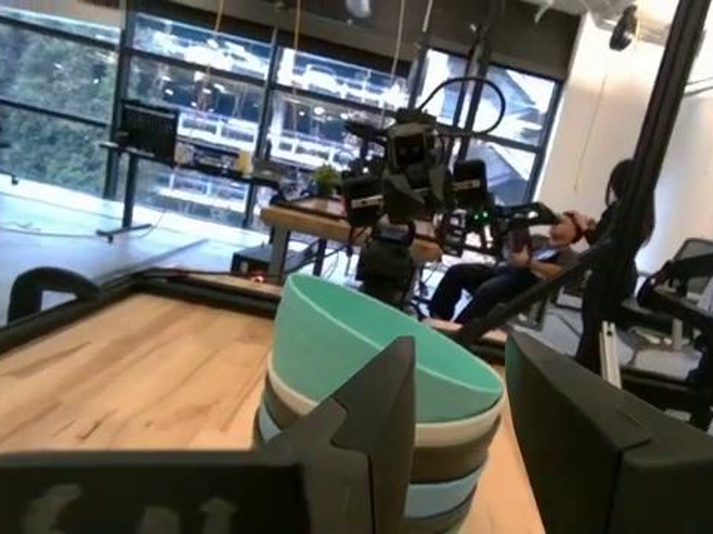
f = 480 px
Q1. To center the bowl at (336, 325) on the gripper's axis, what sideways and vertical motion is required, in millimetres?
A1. 48 millimetres to the left, then 49 millimetres down

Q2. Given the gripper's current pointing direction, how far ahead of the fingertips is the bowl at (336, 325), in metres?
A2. ~0.113 metres

